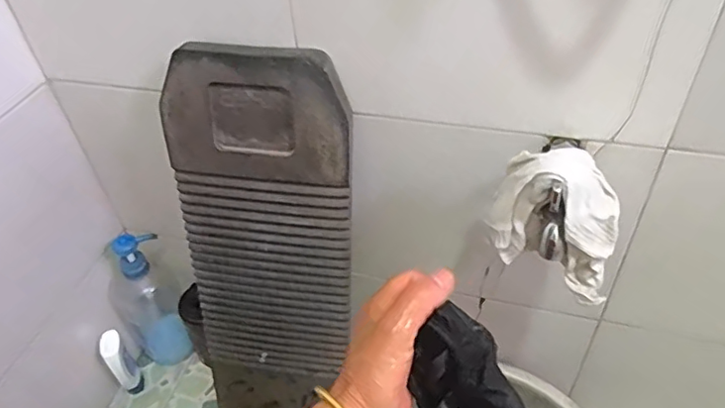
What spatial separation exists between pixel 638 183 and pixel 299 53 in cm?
32.8

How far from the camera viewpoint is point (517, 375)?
736 mm

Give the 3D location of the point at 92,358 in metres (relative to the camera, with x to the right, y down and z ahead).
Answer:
(-0.380, 0.218, 0.791)

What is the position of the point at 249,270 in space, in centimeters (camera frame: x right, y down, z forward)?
(-13.5, 8.0, 67.5)

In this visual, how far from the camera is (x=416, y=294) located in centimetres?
35.6

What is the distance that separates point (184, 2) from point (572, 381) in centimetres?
73.1

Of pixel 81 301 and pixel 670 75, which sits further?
pixel 81 301

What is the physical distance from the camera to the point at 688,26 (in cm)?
42.4

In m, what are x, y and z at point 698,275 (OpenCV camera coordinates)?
(0.340, 0.073, 0.585)

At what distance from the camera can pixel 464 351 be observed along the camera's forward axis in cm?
36.3

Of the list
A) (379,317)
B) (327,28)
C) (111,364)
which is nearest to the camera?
(379,317)

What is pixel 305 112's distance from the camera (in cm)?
52.8

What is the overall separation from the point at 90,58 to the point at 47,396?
45.8 centimetres

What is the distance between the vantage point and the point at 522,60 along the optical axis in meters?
0.488

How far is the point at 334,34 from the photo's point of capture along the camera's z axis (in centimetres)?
51.2

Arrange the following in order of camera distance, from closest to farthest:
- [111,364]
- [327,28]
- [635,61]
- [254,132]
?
[635,61], [327,28], [254,132], [111,364]

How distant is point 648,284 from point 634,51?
0.923 feet

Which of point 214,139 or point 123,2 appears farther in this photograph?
point 123,2

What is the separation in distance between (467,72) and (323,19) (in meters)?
0.137

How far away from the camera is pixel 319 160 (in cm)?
55.8

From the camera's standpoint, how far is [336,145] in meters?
0.548

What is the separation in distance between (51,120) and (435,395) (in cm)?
54.1

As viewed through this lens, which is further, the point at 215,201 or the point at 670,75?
the point at 215,201
